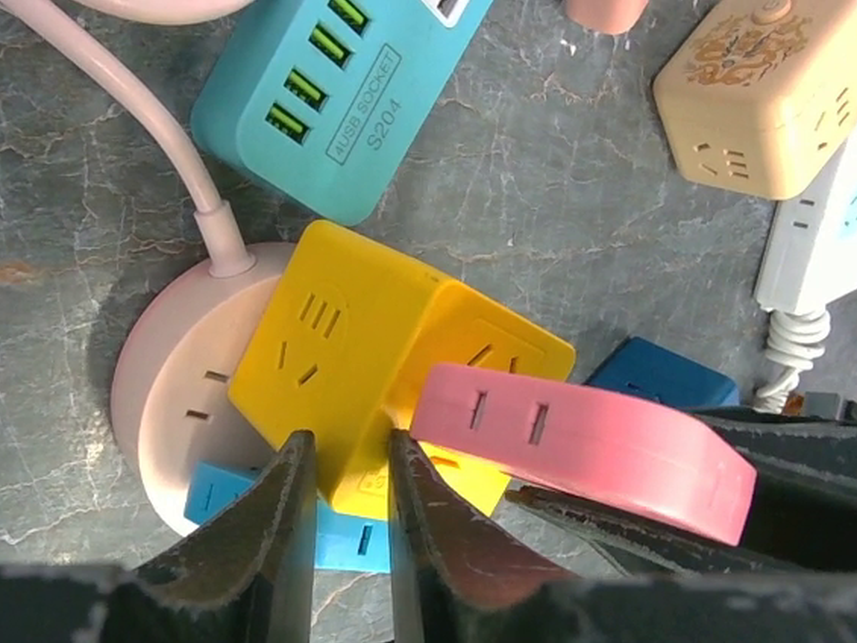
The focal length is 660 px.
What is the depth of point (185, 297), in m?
0.190
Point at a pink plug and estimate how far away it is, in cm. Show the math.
Location: (601, 445)
Edge pixels: (572, 494), (603, 391)
Span in pixels = sqrt((603 - 572)**2 + (494 - 391)**2) = 108 px
Real span ~ 1.7 cm
Distance from the camera = focal length * real span / span in pixels = 660 * 1.7 / 108 = 10.4 cm
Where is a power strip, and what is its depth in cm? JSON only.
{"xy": [337, 64], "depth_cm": 16.7}
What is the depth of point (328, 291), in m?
0.161
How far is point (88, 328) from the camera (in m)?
0.190
